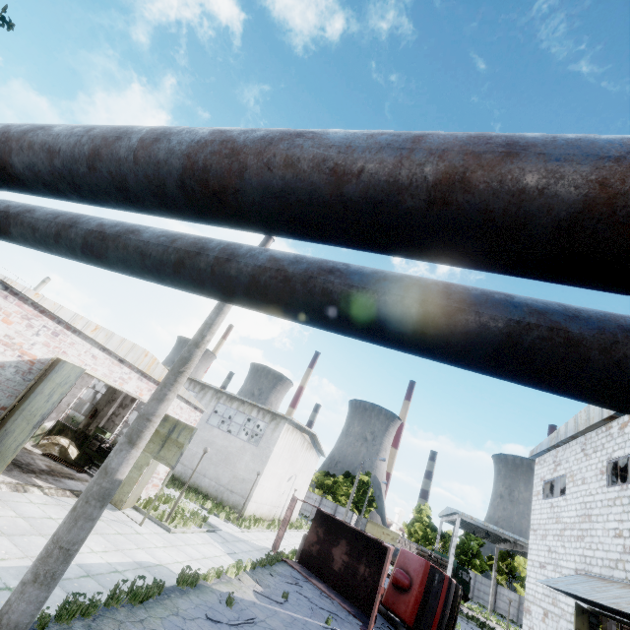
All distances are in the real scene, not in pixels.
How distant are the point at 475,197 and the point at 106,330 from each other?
1321cm

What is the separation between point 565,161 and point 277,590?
54.3 feet

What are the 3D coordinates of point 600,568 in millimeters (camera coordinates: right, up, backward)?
(10440, -9254, -11500)

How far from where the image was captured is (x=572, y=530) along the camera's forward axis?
13914mm

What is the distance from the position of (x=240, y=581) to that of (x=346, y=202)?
15.1 metres

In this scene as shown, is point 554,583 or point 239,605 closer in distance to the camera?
point 239,605

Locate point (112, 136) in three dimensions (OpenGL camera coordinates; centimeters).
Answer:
(-130, 115, -203)

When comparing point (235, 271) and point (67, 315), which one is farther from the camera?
point (67, 315)

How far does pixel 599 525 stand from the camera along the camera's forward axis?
12.2 metres

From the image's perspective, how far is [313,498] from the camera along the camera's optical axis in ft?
172

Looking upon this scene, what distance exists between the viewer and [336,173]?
143cm

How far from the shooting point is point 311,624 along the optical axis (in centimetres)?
1108

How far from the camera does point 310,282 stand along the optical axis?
2410 millimetres

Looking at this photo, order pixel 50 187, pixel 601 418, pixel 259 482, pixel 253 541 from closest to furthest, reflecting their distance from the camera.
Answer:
pixel 50 187, pixel 601 418, pixel 253 541, pixel 259 482

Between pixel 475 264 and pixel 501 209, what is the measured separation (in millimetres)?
272

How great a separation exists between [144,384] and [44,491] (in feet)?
15.3

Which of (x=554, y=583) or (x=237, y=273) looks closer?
(x=237, y=273)

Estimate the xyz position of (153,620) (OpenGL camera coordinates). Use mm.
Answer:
(-3649, -6887, -7098)

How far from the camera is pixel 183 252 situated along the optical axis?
2896 millimetres

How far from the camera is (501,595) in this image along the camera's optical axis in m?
48.0

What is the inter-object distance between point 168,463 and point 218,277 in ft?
43.8

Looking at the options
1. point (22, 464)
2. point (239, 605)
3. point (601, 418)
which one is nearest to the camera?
point (239, 605)

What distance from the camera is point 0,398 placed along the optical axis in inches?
366
